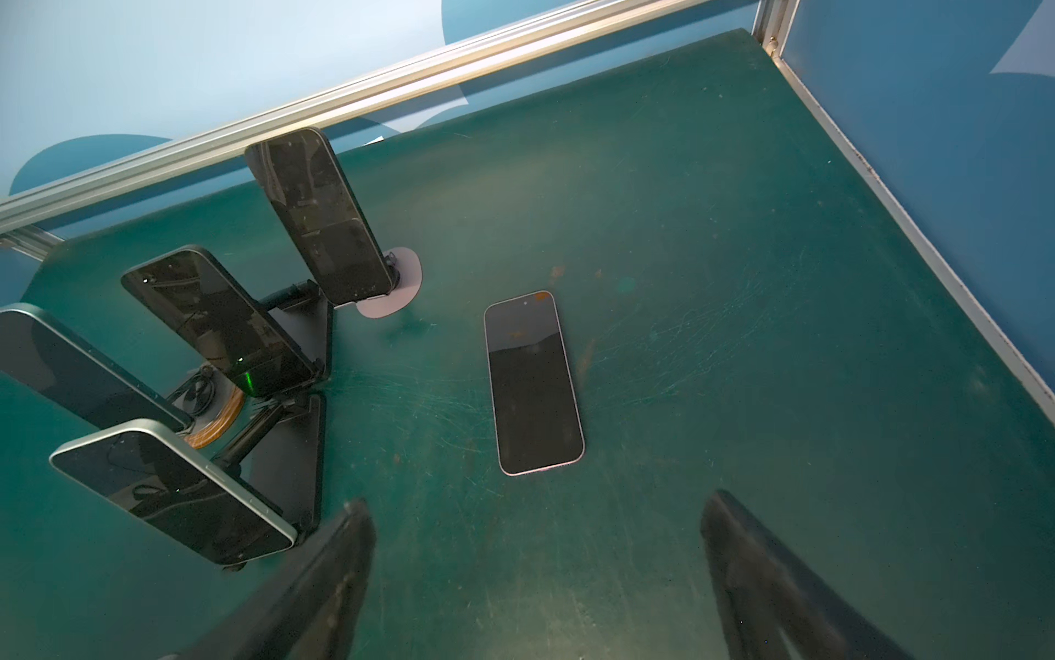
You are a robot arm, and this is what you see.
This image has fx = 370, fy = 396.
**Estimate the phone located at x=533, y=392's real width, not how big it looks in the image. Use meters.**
About 0.071 m, judging by the image.

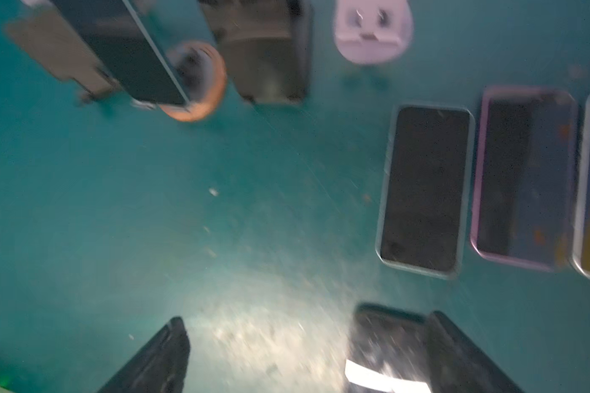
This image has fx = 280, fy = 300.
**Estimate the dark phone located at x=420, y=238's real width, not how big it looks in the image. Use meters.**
About 0.072 m, judging by the image.

